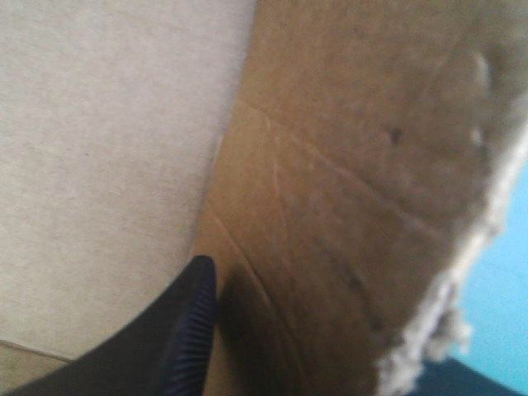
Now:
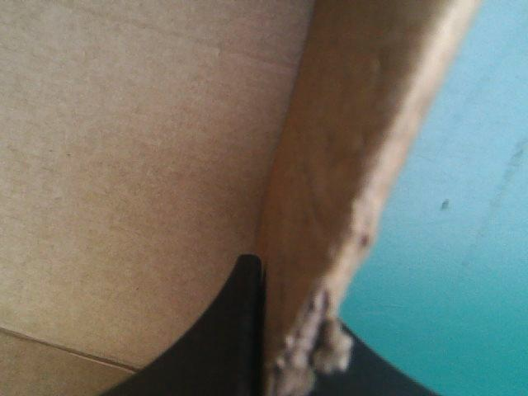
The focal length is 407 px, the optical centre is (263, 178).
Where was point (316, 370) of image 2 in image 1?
on the gripper
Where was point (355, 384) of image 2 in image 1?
on the gripper
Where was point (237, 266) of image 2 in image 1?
on the gripper
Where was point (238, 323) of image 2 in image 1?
on the gripper
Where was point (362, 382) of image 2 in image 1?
on the gripper
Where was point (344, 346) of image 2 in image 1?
on the gripper
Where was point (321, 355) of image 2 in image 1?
on the gripper
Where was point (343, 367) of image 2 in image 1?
on the gripper
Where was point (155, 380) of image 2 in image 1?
on the gripper
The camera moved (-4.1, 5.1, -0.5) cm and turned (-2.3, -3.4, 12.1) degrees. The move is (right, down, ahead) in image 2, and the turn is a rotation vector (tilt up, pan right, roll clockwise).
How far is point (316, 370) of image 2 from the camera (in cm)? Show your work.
Same point in image 1: it moves with the camera, so can't triangulate
Depth: about 6.6 cm
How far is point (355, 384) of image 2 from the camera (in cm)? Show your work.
Same point in image 1: it moves with the camera, so can't triangulate
Depth: about 6.2 cm
